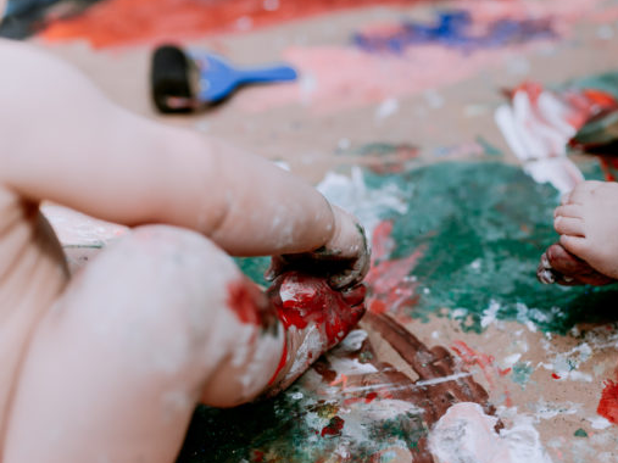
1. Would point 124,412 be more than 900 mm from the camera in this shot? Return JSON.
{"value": false}
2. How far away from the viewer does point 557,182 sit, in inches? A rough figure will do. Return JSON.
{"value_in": 31}
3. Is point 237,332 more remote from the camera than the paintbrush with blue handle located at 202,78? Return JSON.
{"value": false}
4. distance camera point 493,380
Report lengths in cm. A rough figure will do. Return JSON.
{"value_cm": 64}
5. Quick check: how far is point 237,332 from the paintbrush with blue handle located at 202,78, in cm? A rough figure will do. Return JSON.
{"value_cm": 51}
